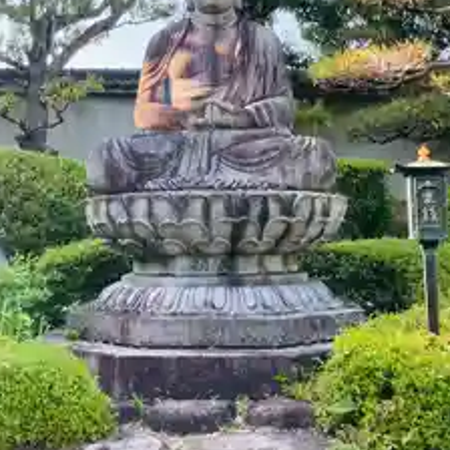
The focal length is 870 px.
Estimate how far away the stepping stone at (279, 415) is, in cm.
415.2
